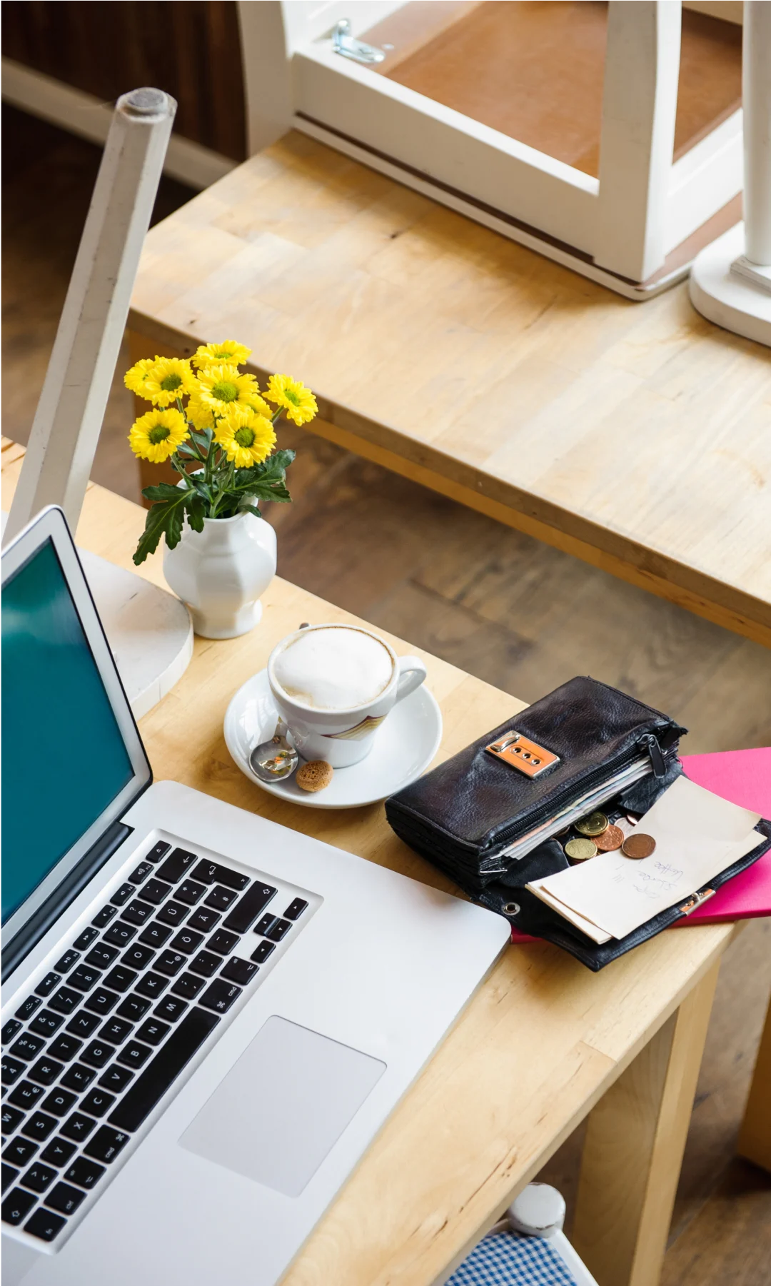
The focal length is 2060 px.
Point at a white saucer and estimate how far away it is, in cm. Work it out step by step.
Position in the image: (353, 781)
Opposite edges: (225, 737), (433, 755)
Size in pixels = sqrt((433 - 225)^2 + (755 - 737)^2) = 209 px
True size ≈ 13.3 cm
Depth = focal length * true size / size in pixels = 2060 * 13.3 / 209 = 131.1 cm
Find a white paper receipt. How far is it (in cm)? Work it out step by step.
Position in the image: (661, 875)
Opposite edges: (565, 916), (758, 813)
Size in pixels = sqrt((758 - 565)^2 + (916 - 813)^2) = 219 px
True size ≈ 13.0 cm
Depth = focal length * true size / size in pixels = 2060 * 13.0 / 219 = 122.3 cm
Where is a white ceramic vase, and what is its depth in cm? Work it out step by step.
Position in the image: (223, 573)
Opposite edges: (205, 637), (244, 510)
Size in pixels = sqrt((244 - 205)^2 + (637 - 510)^2) = 133 px
True size ≈ 8.5 cm
Depth = focal length * true size / size in pixels = 2060 * 8.5 / 133 = 131.7 cm
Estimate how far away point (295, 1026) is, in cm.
116.0
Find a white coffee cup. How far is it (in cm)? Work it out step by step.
Position in the image: (340, 717)
Opposite edges: (288, 725), (424, 670)
Size in pixels = sqrt((424 - 288)^2 + (725 - 670)^2) = 147 px
True size ≈ 9.0 cm
Depth = focal length * true size / size in pixels = 2060 * 9.0 / 147 = 126.1 cm
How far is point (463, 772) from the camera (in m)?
1.25
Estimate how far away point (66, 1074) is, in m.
1.13
